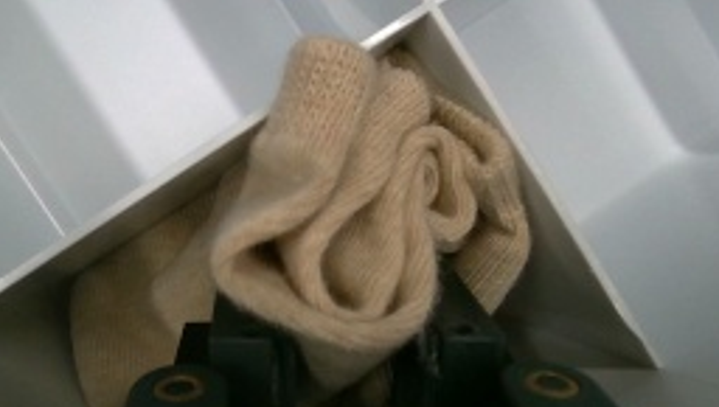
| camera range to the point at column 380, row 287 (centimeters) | 7.0 |
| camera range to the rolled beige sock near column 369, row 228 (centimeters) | 7.3 |
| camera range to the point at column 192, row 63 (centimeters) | 13.1 |
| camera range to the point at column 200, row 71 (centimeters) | 13.1 |
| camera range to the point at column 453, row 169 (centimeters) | 9.0 |
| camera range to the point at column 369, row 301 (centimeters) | 7.1 |
